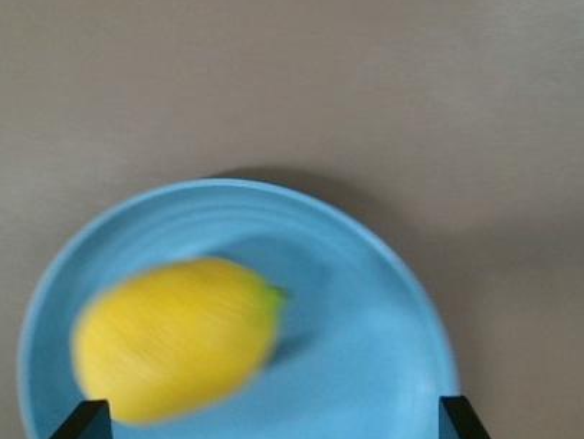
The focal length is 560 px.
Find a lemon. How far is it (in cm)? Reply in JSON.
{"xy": [177, 336], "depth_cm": 20.9}
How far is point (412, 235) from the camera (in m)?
0.255
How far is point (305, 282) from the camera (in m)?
0.252
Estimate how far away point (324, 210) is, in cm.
23.4
